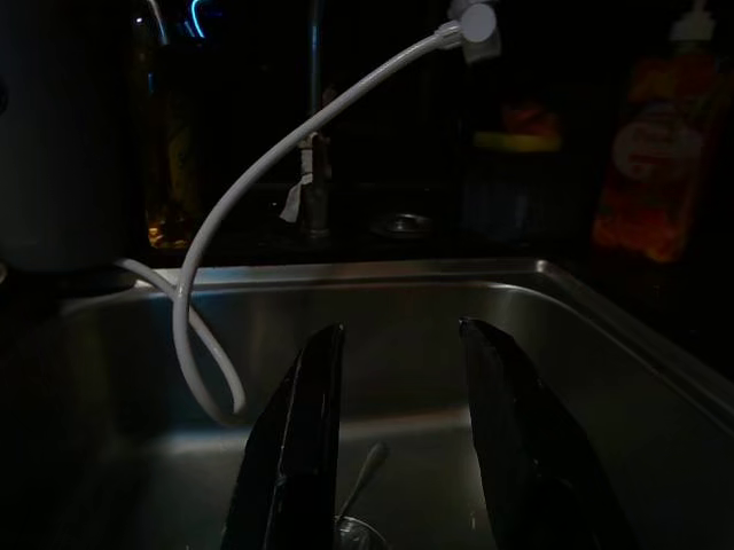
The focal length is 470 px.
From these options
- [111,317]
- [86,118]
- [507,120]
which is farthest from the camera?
[507,120]

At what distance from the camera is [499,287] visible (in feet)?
1.693

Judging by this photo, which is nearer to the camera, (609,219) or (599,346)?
(599,346)

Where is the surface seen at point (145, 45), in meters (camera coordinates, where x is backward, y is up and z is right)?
(-0.423, 0.202, -0.206)

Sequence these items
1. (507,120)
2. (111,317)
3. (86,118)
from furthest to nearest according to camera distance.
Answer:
(507,120), (111,317), (86,118)

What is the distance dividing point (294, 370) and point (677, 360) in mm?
379

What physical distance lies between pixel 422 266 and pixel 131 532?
39.3 centimetres

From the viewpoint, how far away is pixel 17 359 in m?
0.364

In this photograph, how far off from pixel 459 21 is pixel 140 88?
300 mm

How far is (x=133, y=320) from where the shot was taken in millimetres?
464

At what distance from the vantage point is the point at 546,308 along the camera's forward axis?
1.598ft

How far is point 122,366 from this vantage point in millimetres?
465

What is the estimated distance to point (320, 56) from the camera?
46.9cm

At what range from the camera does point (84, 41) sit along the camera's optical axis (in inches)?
15.17

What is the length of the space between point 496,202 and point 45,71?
0.456 metres

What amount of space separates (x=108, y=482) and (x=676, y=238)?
2.081 feet

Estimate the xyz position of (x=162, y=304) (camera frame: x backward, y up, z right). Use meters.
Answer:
(-0.468, -0.043, -0.210)

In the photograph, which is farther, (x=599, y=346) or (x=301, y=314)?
(x=301, y=314)

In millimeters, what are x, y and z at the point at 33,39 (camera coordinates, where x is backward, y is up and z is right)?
(-356, 174, -260)

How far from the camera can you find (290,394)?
3.07 inches

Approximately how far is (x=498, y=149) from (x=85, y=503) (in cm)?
55.9

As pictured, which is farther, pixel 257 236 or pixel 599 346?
pixel 257 236

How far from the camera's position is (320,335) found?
99mm
